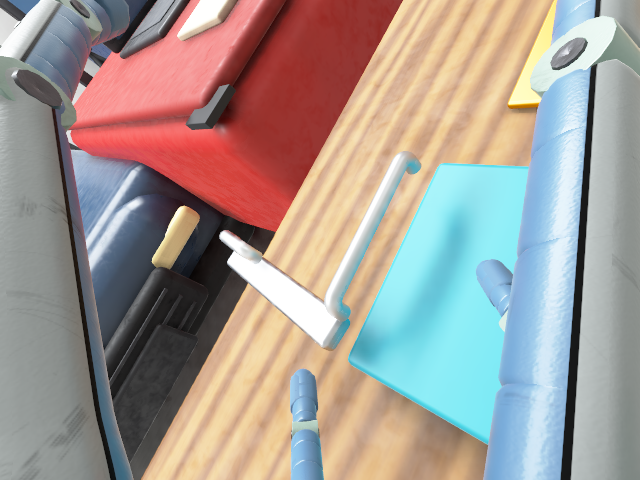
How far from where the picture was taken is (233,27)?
89.6 cm

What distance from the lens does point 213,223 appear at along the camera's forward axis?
1776 mm

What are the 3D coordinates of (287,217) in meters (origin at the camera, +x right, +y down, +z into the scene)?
(-0.057, -0.040, 0.677)

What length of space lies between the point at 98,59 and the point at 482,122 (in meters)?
3.86

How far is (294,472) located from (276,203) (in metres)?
0.98

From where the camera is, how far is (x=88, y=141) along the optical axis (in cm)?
182.6

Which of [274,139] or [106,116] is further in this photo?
[106,116]

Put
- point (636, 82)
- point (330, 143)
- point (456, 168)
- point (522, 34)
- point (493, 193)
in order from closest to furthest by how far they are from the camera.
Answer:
point (636, 82) → point (493, 193) → point (456, 168) → point (522, 34) → point (330, 143)

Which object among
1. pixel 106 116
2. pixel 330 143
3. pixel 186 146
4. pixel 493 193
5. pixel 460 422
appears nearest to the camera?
pixel 460 422

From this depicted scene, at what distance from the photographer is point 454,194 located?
0.39 meters

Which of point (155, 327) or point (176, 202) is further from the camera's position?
point (176, 202)

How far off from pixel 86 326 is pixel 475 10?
0.75m

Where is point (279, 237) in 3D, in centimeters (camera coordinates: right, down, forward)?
(-7.0, -0.4, 66.4)

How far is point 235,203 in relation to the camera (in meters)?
1.42

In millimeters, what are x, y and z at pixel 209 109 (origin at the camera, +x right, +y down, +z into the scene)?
(-228, -270, 794)

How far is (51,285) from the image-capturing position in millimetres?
45

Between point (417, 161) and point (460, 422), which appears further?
point (417, 161)

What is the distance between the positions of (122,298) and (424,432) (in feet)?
4.60

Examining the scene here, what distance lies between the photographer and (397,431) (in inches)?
15.41

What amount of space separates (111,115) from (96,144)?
0.54 metres

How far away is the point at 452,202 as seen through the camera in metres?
0.39

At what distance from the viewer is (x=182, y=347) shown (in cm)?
159.0

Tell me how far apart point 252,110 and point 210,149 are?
6.48 inches
